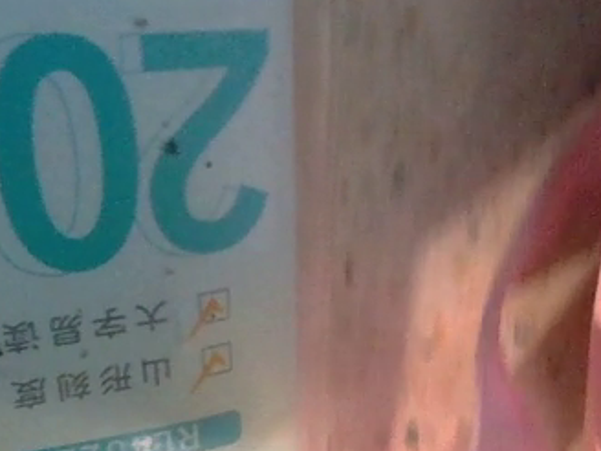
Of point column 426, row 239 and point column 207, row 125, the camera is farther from point column 426, row 239.
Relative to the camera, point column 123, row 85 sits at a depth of 8.5 cm.
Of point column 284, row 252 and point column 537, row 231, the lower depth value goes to point column 284, row 252.
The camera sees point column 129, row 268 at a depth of 9.0 cm.
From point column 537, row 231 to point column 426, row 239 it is 2.2 cm.
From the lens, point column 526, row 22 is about 11.0 cm away.
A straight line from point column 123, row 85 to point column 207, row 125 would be 1.2 cm long.
